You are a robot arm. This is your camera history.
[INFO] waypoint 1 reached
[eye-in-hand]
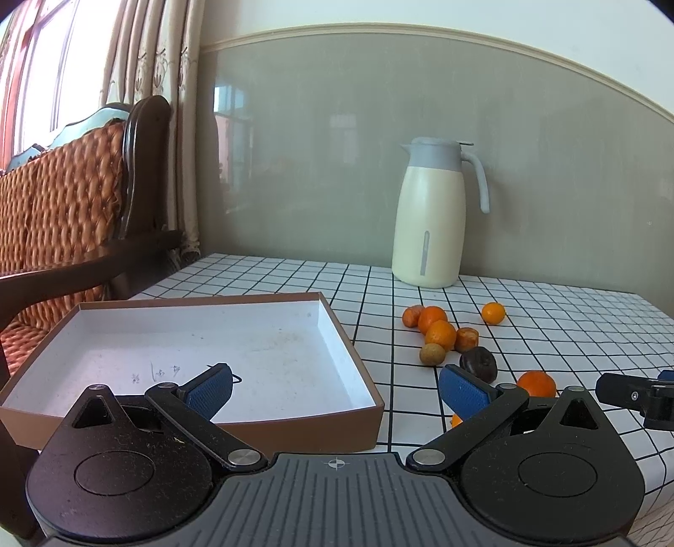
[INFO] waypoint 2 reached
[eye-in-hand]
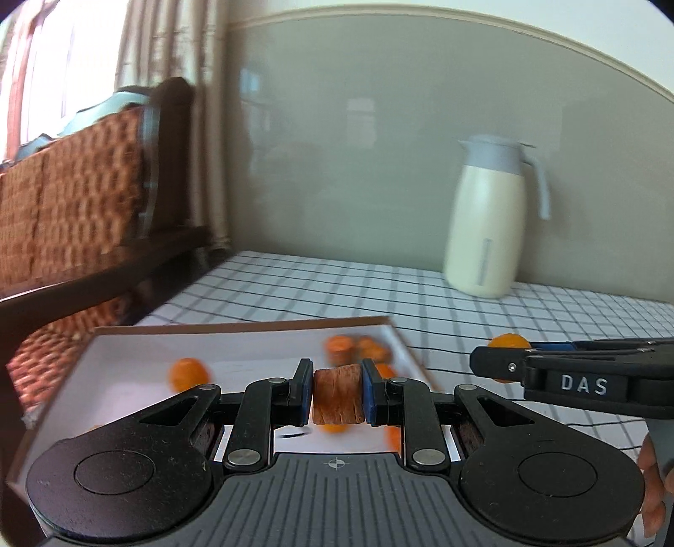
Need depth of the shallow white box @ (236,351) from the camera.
That's 311 millimetres.
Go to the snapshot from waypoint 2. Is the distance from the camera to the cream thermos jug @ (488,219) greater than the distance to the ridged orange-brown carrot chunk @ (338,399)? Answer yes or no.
Yes.
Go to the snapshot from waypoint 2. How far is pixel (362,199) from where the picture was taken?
It's roughly 617 millimetres from the lens.
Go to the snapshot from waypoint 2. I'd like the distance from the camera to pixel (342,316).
430 millimetres from the camera.
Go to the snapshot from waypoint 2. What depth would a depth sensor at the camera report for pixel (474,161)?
Estimated at 443 millimetres.
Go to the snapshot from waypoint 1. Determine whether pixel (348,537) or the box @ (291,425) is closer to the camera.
I'd say pixel (348,537).
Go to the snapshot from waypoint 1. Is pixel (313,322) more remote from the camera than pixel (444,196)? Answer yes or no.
No.
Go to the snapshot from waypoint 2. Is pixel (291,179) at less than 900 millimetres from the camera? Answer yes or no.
Yes.
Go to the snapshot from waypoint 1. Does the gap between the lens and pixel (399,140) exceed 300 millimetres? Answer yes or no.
Yes.
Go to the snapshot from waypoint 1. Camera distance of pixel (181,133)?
I'd say 620 millimetres.
